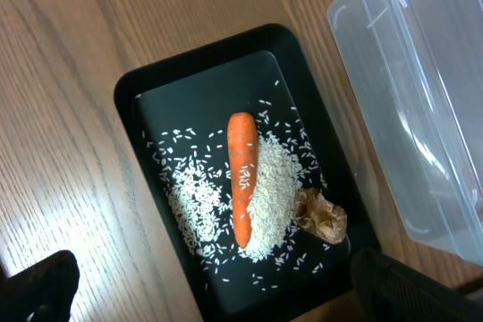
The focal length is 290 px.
* **the carrot located at column 241, row 174 est. width:** 0.024 meters
* **Euclidean distance the carrot located at column 241, row 174 to the black tray located at column 129, row 94:** 0.137 meters
* **the black tray located at column 129, row 94 depth:** 0.289 meters
* **the carrot located at column 241, row 174 z-depth:** 0.287 meters
